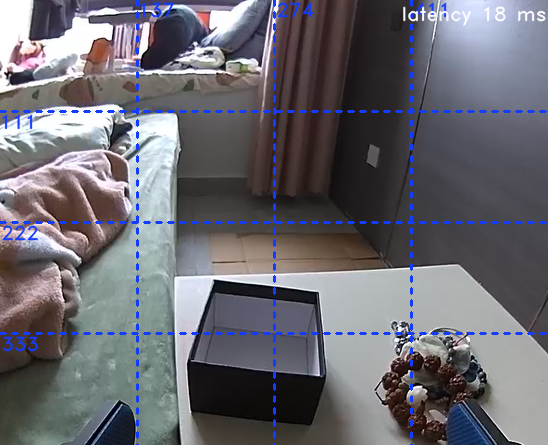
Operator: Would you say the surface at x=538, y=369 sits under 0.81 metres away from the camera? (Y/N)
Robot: Y
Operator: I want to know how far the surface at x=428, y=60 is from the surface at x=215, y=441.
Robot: approximately 1.31 metres
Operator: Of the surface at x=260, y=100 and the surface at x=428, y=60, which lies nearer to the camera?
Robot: the surface at x=428, y=60
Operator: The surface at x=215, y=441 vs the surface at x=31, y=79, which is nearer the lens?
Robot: the surface at x=215, y=441
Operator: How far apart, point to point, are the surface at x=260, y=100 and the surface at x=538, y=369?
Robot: approximately 1.58 metres
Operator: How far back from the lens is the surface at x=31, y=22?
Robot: approximately 1.60 metres
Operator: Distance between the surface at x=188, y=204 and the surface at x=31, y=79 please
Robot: approximately 1.33 metres
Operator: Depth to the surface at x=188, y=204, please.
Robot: approximately 1.80 metres
